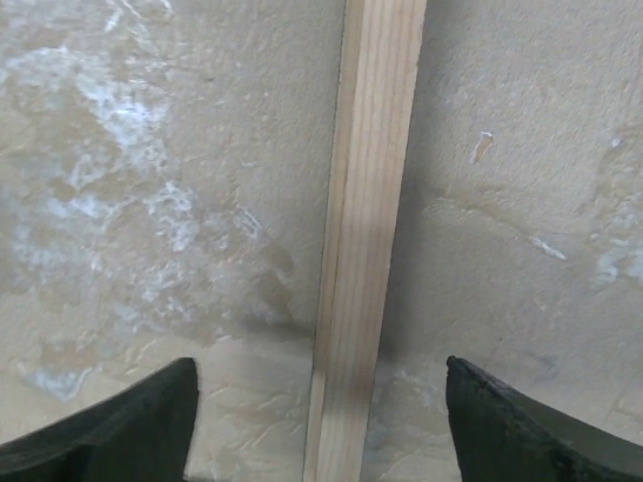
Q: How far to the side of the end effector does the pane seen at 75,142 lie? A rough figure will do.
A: 3 inches to the left
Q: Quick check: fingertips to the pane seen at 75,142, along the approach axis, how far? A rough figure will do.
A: 2 inches
